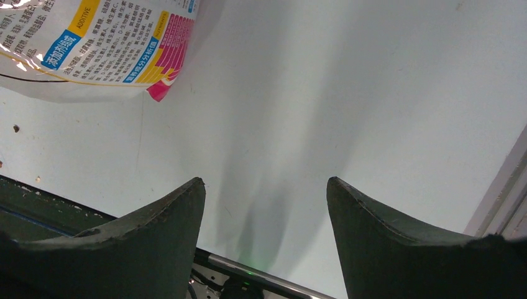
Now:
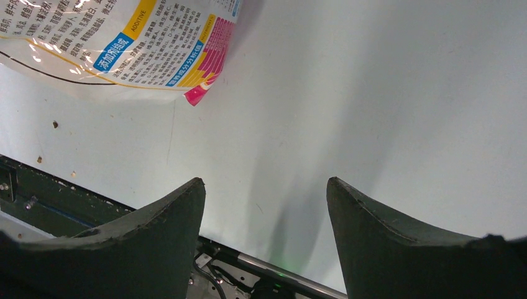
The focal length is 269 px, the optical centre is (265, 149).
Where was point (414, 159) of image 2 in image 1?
[368, 166]
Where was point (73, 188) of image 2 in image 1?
[38, 193]
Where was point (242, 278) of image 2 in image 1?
[213, 278]
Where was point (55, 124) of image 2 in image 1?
[16, 129]
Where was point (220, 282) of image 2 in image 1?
[192, 282]
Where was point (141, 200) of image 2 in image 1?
[110, 206]
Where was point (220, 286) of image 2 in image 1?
[191, 285]
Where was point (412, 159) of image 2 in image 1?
[366, 166]
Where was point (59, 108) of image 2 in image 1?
[20, 112]
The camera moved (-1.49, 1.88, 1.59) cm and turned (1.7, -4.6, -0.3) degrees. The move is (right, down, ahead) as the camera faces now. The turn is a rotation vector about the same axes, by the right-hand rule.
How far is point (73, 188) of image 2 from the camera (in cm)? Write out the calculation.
Same point in image 1: (38, 193)
Lens distortion: small
With the camera's turn undone = (38, 193) rotated by (-1.7, 4.6, 0.3) degrees = (71, 197)
Shift in y = 197 − 188 = 9 px, too small to triangulate
Estimated depth ≈ 45.3 cm
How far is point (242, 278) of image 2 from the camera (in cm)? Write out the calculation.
Same point in image 1: (213, 278)
Lens distortion: small
With the camera's turn undone = (213, 278) rotated by (-1.7, 4.6, 0.3) degrees = (234, 286)
Shift in x = 234 − 242 = -8 px, too small to triangulate
Estimated depth ≈ 38.8 cm
